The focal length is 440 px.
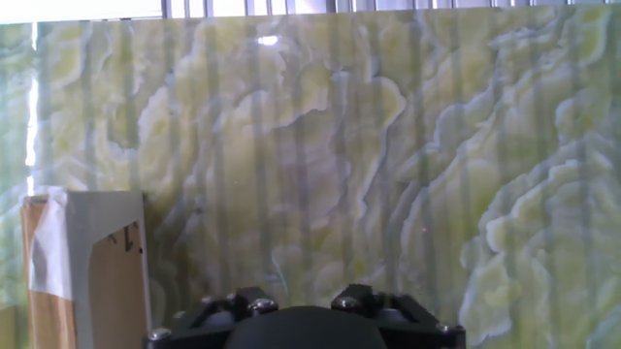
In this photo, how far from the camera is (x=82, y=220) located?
7.41 inches

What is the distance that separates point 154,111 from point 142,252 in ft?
0.447

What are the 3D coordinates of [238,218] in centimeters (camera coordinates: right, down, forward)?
(-7.3, 4.7, 42.5)

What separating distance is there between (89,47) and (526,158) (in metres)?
0.439

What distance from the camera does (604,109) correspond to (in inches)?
17.39

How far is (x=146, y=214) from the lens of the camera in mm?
421

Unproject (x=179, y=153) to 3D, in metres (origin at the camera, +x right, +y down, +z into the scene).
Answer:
(-0.130, -0.016, 0.424)

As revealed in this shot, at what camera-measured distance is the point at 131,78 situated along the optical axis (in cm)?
42.3

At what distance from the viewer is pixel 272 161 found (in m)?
0.428

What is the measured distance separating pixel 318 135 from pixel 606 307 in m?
0.335

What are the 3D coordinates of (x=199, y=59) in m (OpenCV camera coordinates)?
(-0.111, -0.108, 0.427)

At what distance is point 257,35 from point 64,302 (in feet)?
1.053

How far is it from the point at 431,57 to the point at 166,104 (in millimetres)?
263

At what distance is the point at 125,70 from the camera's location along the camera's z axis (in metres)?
0.423

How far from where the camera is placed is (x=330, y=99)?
431 millimetres

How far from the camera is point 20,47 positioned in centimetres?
41.9

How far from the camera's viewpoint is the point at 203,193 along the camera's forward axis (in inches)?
16.71

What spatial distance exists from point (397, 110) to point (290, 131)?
108mm
